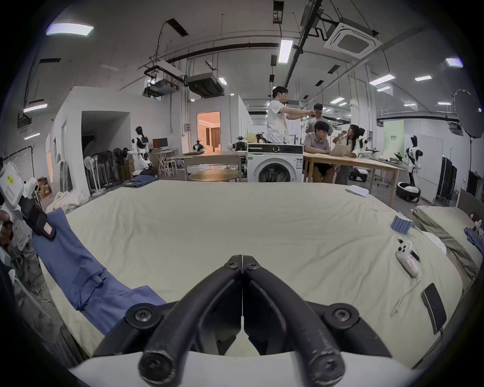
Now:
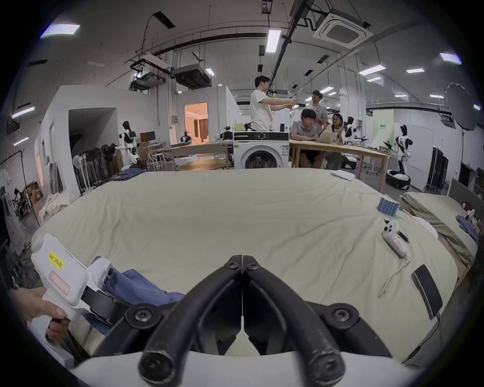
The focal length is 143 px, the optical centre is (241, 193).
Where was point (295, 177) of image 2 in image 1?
[311, 193]
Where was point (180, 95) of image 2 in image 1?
[193, 103]
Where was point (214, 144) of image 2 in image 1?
[228, 155]
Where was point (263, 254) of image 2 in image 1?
[285, 276]
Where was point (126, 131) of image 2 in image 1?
[139, 137]
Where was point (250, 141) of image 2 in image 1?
[264, 154]
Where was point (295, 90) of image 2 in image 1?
[306, 100]
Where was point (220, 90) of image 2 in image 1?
[232, 100]
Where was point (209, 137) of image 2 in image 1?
[221, 146]
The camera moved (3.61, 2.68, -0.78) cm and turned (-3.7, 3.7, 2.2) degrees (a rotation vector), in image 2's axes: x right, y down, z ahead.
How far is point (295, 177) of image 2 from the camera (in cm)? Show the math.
Match in image 1: (311, 193)
Lens distortion: too large to triangulate
Depth ~ 79.4 cm
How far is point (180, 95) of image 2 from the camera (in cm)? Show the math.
Match in image 1: (193, 103)
Lens distortion: too large to triangulate
Depth ~ 515.0 cm
